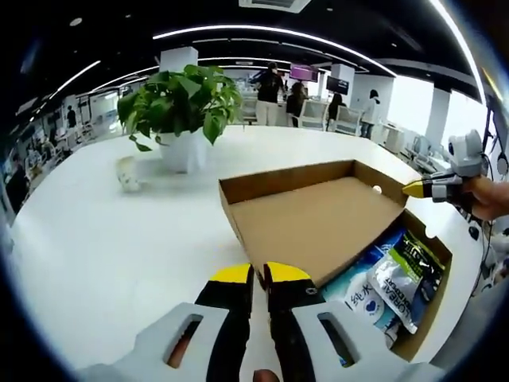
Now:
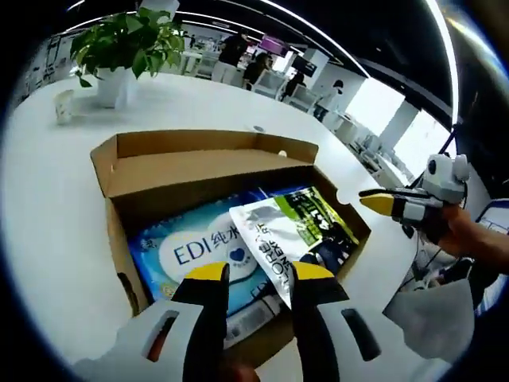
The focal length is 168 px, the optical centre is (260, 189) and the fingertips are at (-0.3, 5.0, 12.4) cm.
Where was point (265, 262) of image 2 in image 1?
[393, 306]
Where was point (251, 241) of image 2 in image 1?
[383, 294]
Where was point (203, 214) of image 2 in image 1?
[341, 281]
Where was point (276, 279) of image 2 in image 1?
[402, 316]
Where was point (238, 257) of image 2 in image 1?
[372, 308]
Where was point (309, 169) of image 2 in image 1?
[403, 213]
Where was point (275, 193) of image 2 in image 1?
[387, 247]
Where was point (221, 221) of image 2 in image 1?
[355, 283]
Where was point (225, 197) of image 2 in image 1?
[354, 263]
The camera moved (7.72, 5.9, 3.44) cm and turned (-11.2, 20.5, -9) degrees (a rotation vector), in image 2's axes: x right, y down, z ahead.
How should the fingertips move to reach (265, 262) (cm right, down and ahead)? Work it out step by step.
Match in image 1: (393, 306)
Lens distortion: too large to triangulate
Depth by eye ≈ 14.1 cm
Right of the camera ≈ 0.4 cm
Down from the camera ≈ 6.5 cm
From the fingertips = (right, down, depth) - fingertips = (0.4, 6.5, 14.1) - (-0.3, 5.0, 12.4) = (0.7, 1.5, 1.7) cm
Between the fingers? no
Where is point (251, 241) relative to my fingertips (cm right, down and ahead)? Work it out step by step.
Match in image 1: (383, 294)
Lens distortion: too large to triangulate
Depth by eye ≈ 15.2 cm
Right of the camera ≈ -0.8 cm
Down from the camera ≈ 4.9 cm
From the fingertips = (right, down, depth) - fingertips = (-0.8, 4.9, 15.2) - (-0.3, 5.0, 12.4) = (-0.5, -0.1, 2.8) cm
Between the fingers? no
